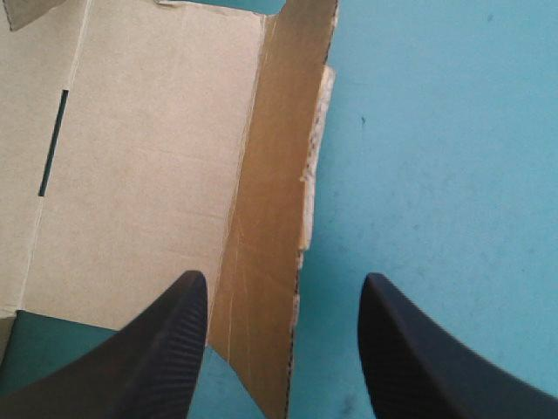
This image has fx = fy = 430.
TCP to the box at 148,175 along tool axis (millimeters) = 122
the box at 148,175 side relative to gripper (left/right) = left
